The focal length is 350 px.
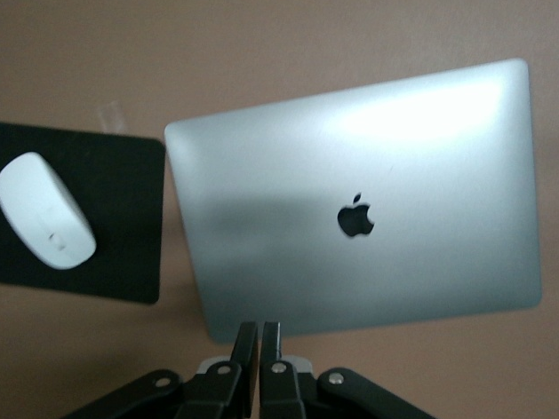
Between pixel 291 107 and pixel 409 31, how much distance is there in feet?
0.373

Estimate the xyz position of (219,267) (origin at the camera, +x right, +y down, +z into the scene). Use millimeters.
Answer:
(-56, 54, 319)

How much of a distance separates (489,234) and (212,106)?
26.4cm

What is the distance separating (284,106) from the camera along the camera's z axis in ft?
0.959

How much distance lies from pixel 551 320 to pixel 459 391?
0.106 meters

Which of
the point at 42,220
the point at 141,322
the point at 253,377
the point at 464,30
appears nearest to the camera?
the point at 253,377

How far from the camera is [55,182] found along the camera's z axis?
1.026 ft

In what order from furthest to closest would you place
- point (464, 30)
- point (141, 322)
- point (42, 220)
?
1. point (141, 322)
2. point (42, 220)
3. point (464, 30)

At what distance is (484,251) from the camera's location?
29.5 centimetres

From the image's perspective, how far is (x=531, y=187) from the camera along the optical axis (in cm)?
28.4

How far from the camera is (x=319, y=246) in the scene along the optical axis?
0.307m

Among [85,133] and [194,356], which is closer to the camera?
[85,133]

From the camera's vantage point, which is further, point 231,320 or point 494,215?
point 231,320

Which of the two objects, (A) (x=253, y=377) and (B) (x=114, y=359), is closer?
(A) (x=253, y=377)

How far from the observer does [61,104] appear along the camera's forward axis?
1.034 ft

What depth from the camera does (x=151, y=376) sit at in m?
0.110

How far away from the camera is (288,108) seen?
292 mm

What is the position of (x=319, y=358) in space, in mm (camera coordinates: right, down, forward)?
(39, 144, 330)

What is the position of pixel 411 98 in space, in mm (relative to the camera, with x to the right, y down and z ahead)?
(108, -92, 282)

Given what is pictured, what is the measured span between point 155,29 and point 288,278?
9.76 inches

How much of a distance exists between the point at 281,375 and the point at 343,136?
22.0 centimetres

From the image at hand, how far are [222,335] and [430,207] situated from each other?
0.738 feet

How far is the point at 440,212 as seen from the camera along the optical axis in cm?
29.3
